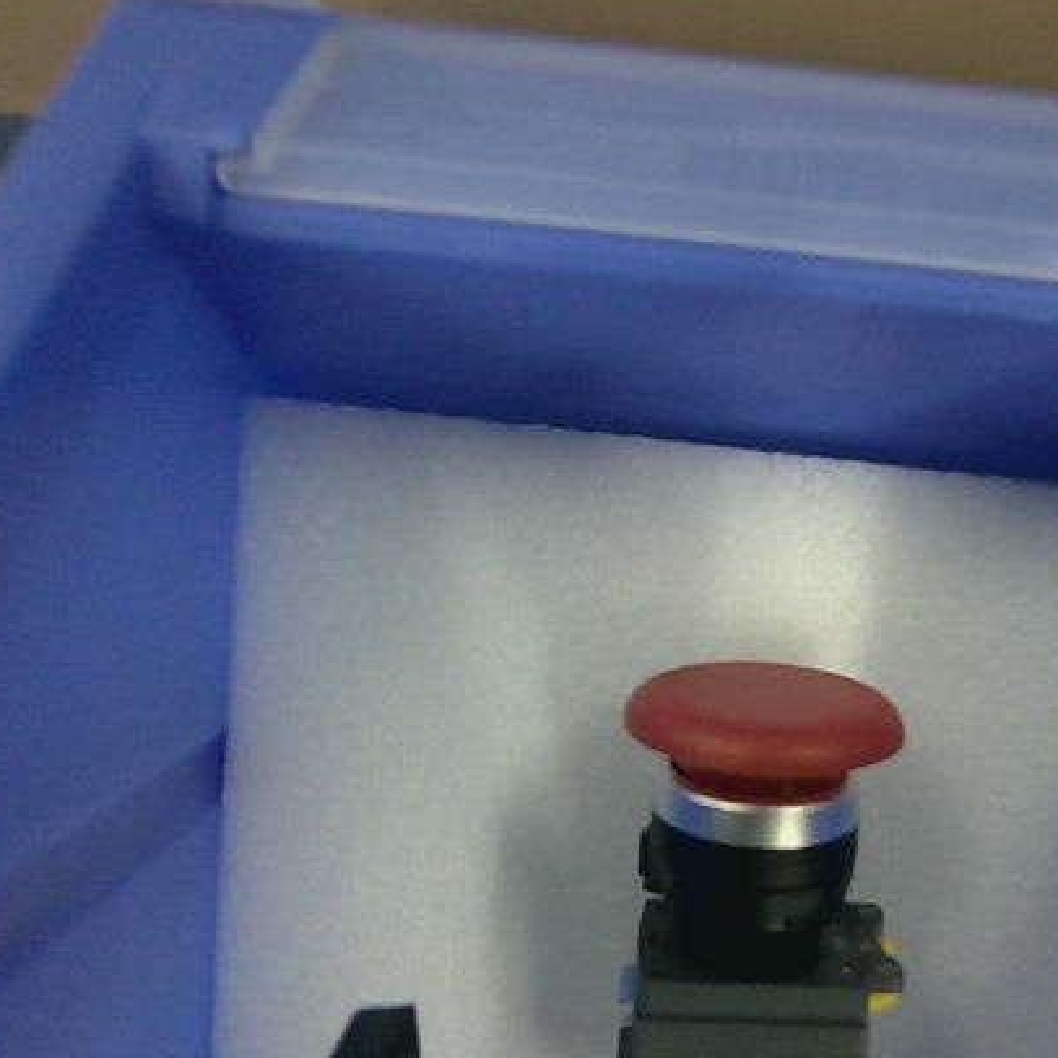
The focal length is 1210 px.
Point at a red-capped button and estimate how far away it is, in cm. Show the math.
Pixel: (752, 729)
Edges: (630, 731), (903, 731)
Apparent size = 903 - 630 = 273 px
True size ≈ 3.9 cm
Depth = focal length × true size / apparent size = 1210 × 3.9 / 273 = 17.3 cm
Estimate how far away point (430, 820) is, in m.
0.194
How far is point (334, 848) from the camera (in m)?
0.194
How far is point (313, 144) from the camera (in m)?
0.145
